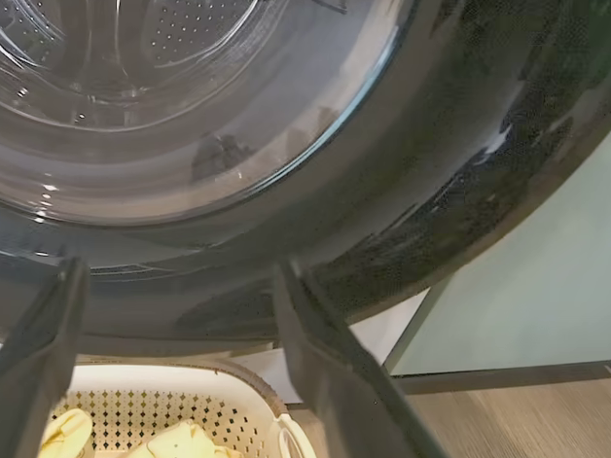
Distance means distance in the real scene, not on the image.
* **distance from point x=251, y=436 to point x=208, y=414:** 47 mm
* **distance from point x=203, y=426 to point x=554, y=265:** 353 mm
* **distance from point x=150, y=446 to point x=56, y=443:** 82 mm
